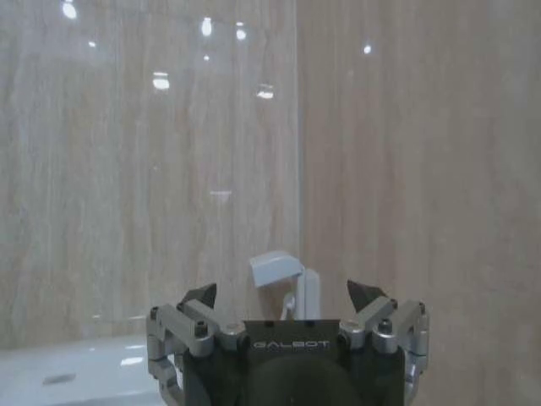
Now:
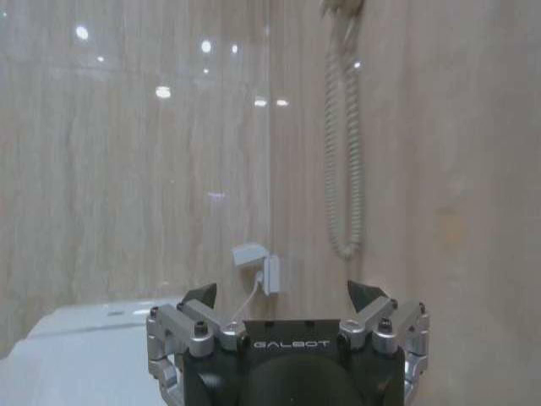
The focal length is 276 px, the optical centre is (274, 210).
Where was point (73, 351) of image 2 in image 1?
out of view
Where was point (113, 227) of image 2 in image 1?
[76, 229]
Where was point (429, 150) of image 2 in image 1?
out of view
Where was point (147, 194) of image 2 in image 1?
[126, 183]
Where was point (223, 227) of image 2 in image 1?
[235, 228]
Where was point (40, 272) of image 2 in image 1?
out of view
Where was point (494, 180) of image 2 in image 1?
out of view
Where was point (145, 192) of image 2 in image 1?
[124, 179]
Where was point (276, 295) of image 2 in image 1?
hidden
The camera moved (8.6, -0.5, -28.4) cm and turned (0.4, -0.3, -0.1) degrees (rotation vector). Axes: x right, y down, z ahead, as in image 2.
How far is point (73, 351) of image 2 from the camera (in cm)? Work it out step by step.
Match in image 1: out of view, so can't triangulate
Depth ≈ 55.4 cm
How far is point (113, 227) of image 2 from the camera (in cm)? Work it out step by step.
Match in image 1: (76, 229)
Lens distortion: small
With the camera's turn undone = (76, 229) rotated by (-0.4, 0.3, 0.1) degrees = (78, 231)
Shift in x = 78 - 113 = -35 px
Pixels from centre = 78 - 274 = -196 px
Depth = (focal length × move right - pixels from centre × move ahead) / shift = (276 × 8.6 - (-196) × (-28.4)) / (-35) = (2373.6 - 5566.4) / (-35) = -3192.8 / (-35) = 91.2 cm
